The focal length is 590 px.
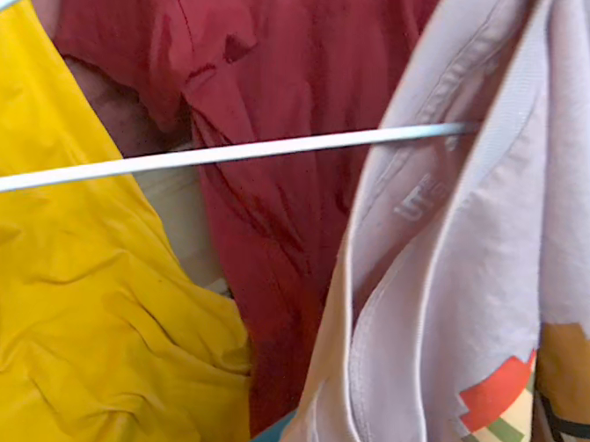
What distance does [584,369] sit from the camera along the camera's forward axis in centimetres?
24.0

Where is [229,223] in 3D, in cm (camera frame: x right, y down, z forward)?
(-6.5, 0.2, 55.0)

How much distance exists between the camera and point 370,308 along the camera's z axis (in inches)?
8.45

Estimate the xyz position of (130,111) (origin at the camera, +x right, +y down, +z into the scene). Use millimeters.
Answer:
(-213, -131, 724)

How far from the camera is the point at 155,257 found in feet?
1.707

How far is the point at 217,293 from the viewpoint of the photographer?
51.7cm

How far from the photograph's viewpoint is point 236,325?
0.506 metres

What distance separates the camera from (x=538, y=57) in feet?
0.598

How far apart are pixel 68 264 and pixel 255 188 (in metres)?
0.183

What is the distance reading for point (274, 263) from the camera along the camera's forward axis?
1.741 ft

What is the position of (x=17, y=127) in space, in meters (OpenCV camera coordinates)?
(-0.246, -0.077, 0.483)

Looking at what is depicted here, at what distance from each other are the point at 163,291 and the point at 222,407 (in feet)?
0.336

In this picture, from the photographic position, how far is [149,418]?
45.7 cm

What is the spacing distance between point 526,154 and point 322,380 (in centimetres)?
9.5

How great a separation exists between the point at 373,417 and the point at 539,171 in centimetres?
9.5

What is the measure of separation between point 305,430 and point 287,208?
37.4cm

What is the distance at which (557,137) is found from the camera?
20.1cm
